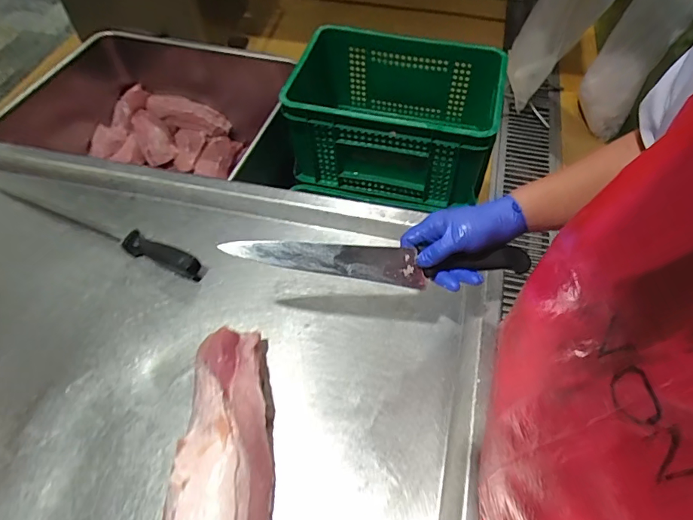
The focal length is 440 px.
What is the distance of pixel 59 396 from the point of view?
1.968ft

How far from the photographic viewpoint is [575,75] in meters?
2.433

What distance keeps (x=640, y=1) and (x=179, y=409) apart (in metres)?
2.132

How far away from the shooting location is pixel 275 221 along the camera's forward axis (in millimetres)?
720

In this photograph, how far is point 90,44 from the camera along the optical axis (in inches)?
52.30

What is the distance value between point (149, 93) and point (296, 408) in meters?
1.221

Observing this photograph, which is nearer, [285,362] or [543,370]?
[543,370]

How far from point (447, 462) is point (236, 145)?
124.8 centimetres

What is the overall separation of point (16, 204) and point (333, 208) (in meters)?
0.510

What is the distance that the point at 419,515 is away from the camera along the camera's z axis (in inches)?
19.76

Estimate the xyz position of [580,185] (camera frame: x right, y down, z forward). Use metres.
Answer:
(0.259, -0.083, 0.475)

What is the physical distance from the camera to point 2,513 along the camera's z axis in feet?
1.746

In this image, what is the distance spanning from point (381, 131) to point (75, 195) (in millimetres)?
626

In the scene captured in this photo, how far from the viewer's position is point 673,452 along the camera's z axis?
0.649 ft

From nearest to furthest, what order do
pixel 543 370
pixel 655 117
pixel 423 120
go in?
pixel 543 370 → pixel 655 117 → pixel 423 120

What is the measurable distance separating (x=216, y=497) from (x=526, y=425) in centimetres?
32.6

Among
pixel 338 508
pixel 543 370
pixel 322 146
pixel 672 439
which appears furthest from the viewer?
pixel 322 146

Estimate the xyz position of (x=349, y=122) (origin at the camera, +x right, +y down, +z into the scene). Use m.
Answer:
(0.008, -0.319, 1.034)

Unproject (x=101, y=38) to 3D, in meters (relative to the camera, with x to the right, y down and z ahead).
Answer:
(-0.700, -0.637, 1.331)

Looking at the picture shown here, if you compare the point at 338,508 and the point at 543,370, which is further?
the point at 338,508

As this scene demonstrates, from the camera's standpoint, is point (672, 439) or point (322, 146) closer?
point (672, 439)

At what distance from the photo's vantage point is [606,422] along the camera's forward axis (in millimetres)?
245

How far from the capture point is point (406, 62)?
1251 mm
